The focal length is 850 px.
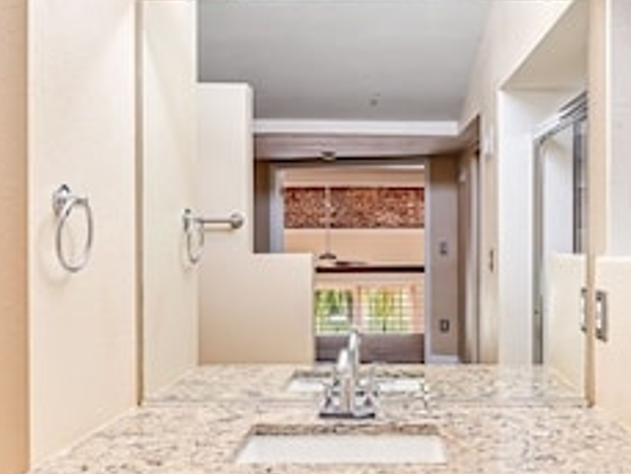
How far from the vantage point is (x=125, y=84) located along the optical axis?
2.19 meters

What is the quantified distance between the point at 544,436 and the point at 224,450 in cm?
70

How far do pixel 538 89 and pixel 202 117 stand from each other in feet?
3.00

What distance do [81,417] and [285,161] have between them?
34.4 inches

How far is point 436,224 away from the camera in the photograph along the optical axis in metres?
2.30

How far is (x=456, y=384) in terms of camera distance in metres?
2.24

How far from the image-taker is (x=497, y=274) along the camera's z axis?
2.28 metres

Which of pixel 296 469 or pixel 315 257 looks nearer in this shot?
pixel 296 469

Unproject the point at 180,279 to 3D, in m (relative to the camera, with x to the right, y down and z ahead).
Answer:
(-0.35, 0.12, 2.31)

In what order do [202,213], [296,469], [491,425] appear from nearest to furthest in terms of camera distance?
[296,469], [491,425], [202,213]

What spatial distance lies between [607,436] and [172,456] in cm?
94

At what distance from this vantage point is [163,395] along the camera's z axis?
2.25m

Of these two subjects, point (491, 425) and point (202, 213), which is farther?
point (202, 213)

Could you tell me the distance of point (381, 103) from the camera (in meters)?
2.29

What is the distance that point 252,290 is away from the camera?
2.33 meters

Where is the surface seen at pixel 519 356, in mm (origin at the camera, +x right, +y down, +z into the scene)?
(562, 329, 2271)

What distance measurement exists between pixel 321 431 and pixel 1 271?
2.68ft

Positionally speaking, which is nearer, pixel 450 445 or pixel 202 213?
pixel 450 445

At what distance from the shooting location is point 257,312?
91.6 inches

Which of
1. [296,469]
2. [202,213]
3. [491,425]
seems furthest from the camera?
[202,213]

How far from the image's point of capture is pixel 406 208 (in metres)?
2.33

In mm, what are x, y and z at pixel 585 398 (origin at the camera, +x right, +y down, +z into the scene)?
(704, 419, 2137)

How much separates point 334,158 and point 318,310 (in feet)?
1.37
